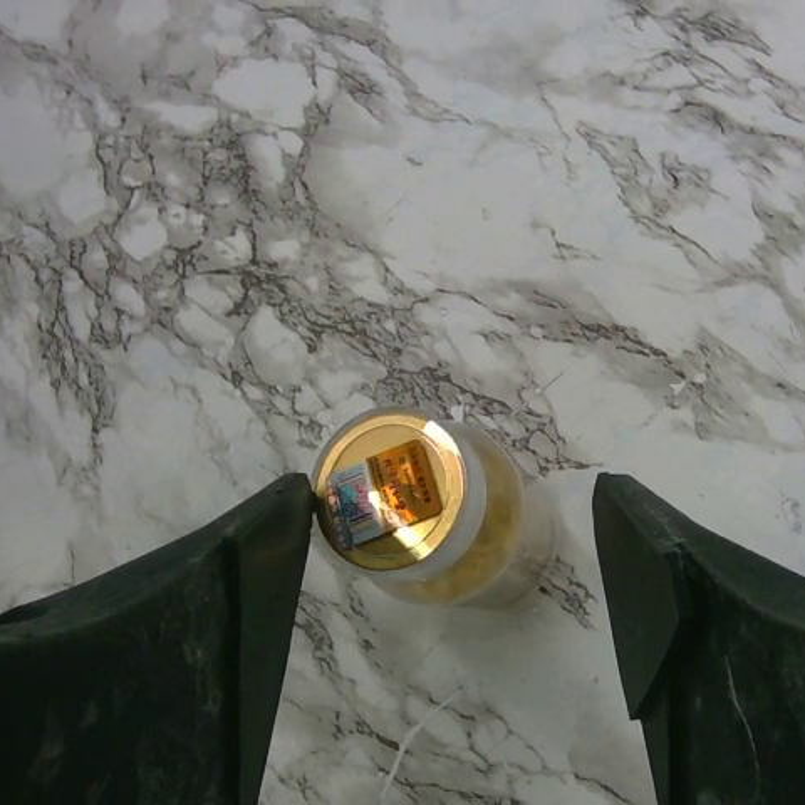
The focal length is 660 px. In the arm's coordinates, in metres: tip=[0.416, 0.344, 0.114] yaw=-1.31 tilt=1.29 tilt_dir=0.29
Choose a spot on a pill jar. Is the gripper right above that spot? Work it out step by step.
Pill jar: at (430, 510)
Going straight down, the gripper lands at: (452, 486)
Error right in the picture ≈ -0.004 m
Error up in the picture ≈ -0.007 m
Picture right, in the arm's axes = (cos(yaw), sin(yaw)) = (cos(-1.31), sin(-1.31)) = (0.258, -0.966)
Picture up, in the arm's axes = (-sin(yaw), cos(yaw)) = (0.966, 0.258)
Move = error right × picture right + error up × picture up = -0.004 × (0.258, -0.966) + (-0.007) × (0.966, 0.258) = (-0.008, 0.002) m
Target = tip + move = (0.416, 0.344) + (-0.008, 0.002) = (0.408, 0.346) m
Distance to move = √((-0.008)² + 0.002²) = 0.008 m
Lined up (within 0.02 m)? 0.008 < 0.02, so yes
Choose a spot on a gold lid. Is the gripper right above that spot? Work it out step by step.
Gold lid: at (384, 431)
Going straight down, the gripper lands at: (452, 486)
Error right in the picture ≈ -0.015 m
Error up in the picture ≈ 0.011 m
Picture right, in the arm's axes = (cos(yaw), sin(yaw)) = (cos(-1.31), sin(-1.31)) = (0.258, -0.966)
Picture up, in the arm's axes = (-sin(yaw), cos(yaw)) = (0.966, 0.258)
Move = error right × picture right + error up × picture up = -0.015 × (0.258, -0.966) + 0.011 × (0.966, 0.258) = (0.007, 0.017) m
Target = tip + move = (0.416, 0.344) + (0.007, 0.017) = (0.423, 0.361) m
Distance to move = √(0.007² + 0.017²) = 0.018 m
Lined up (within 0.02 m)? 0.018 < 0.02, so yes
